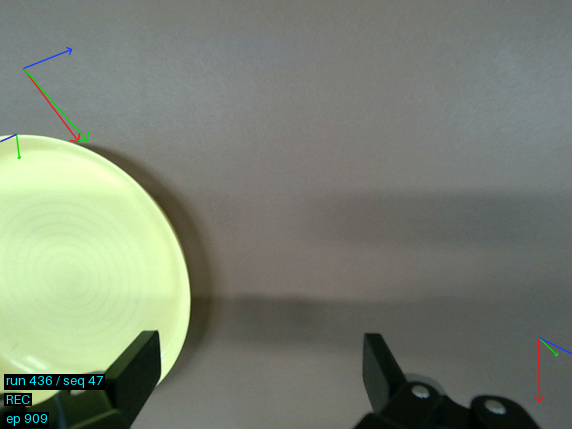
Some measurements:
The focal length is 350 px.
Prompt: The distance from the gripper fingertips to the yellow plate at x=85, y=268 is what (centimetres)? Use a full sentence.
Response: The gap from the gripper tips to the yellow plate at x=85, y=268 is around 14.0 centimeters.

